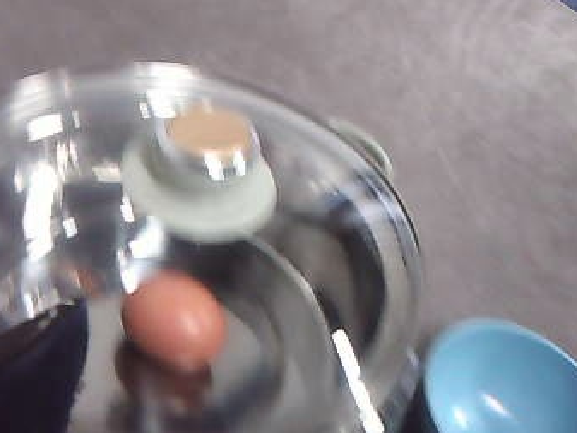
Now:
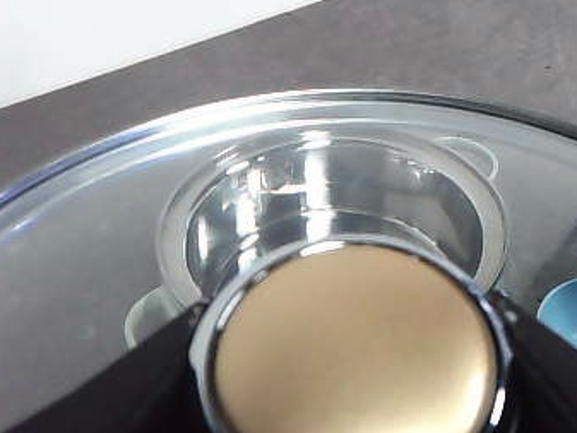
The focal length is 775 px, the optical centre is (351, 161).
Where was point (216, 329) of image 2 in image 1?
moved
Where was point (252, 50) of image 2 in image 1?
out of view
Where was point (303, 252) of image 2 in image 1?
moved
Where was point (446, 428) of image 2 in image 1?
moved
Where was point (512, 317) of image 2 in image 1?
on the gripper
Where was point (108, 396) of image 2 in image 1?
on the gripper
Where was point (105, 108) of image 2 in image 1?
out of view
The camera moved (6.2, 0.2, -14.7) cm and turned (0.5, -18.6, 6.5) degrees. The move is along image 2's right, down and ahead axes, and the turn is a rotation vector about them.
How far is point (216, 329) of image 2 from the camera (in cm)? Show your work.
In image 1: it moved, so can't triangulate
Estimated depth ≈ 10.2 cm
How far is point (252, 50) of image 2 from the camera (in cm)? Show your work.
In image 1: out of view, so can't triangulate
Estimated depth ≈ 92.8 cm
